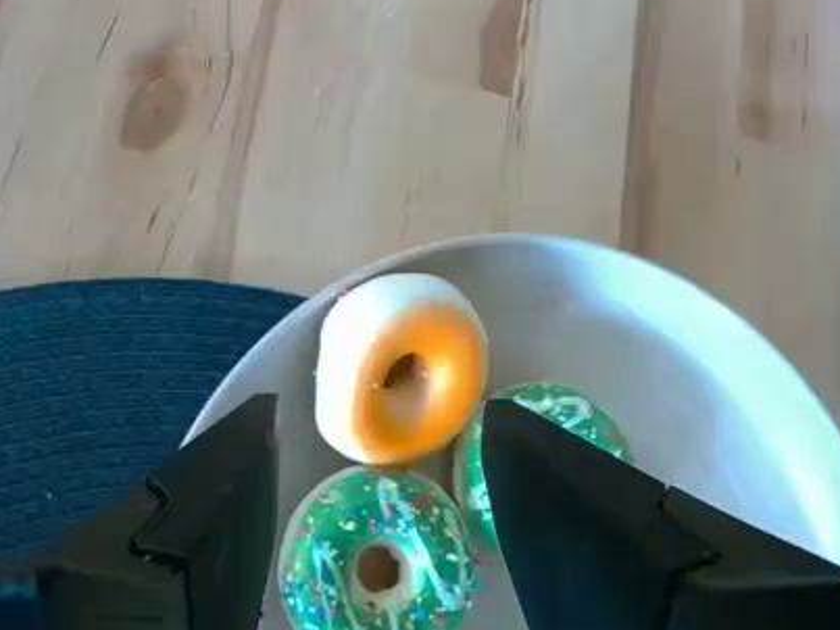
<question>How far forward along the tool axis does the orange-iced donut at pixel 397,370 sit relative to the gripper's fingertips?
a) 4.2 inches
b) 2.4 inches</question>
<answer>b</answer>
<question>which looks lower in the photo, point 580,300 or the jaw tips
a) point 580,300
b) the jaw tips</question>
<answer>b</answer>
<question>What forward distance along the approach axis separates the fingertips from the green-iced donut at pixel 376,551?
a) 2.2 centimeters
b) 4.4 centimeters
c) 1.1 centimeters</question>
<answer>b</answer>
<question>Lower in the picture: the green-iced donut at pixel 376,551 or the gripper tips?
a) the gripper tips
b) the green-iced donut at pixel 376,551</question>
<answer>b</answer>
